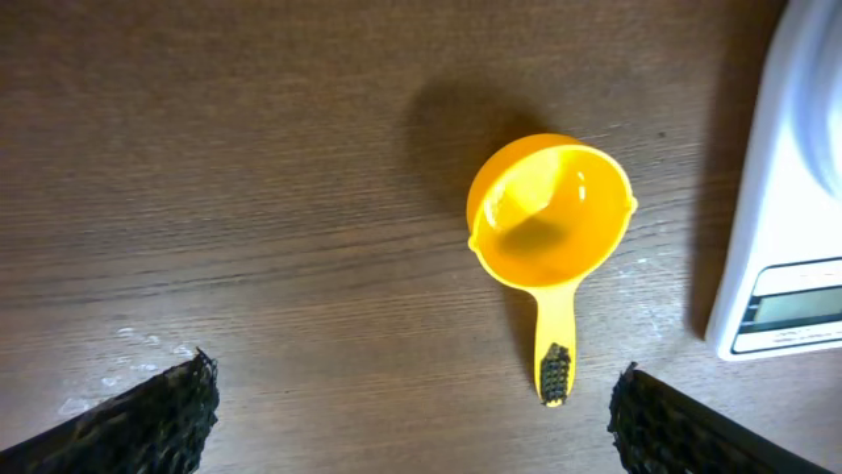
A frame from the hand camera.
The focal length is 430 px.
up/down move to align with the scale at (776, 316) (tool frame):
2.3 in down
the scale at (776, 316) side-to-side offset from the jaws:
7.1 in to the right
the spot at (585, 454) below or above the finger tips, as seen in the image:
below
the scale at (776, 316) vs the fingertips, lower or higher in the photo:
higher
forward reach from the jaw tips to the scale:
4.1 in
